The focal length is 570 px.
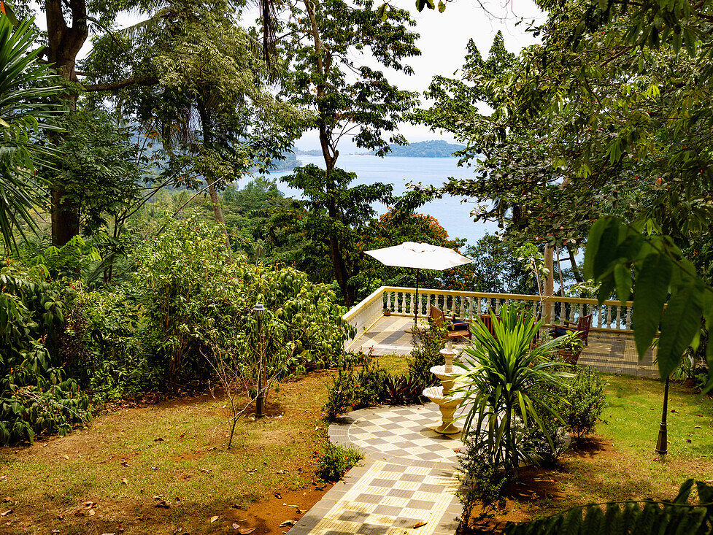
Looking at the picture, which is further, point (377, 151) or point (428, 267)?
point (377, 151)

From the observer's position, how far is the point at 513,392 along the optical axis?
18.6 feet

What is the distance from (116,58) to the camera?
55.5 ft

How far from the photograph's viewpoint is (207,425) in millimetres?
8090

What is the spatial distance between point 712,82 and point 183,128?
51.4ft

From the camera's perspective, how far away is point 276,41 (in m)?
4.57

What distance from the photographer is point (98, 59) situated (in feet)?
55.0

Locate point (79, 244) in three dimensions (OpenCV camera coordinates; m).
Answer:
(-5.11, -0.42, 10.57)

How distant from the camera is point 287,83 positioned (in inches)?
705

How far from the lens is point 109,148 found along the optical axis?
1374cm

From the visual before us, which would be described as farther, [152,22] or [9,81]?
[152,22]

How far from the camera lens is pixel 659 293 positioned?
1067 mm

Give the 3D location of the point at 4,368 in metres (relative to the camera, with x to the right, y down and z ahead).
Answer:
(-4.90, 1.40, 7.99)

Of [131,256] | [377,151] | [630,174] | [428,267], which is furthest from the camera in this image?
[377,151]

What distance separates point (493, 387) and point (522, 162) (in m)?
5.49

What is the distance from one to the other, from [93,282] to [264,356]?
5.05m

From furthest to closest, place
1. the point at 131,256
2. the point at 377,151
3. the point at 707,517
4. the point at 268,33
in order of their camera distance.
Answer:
the point at 377,151
the point at 131,256
the point at 268,33
the point at 707,517

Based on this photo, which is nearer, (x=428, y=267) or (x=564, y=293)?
(x=428, y=267)

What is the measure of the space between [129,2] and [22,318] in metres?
11.9

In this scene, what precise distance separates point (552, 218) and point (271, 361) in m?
4.57

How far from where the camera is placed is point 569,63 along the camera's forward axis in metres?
5.56

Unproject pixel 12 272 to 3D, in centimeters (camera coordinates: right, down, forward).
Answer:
(-474, 7, 790)

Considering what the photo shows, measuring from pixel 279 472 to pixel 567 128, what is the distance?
4833 millimetres
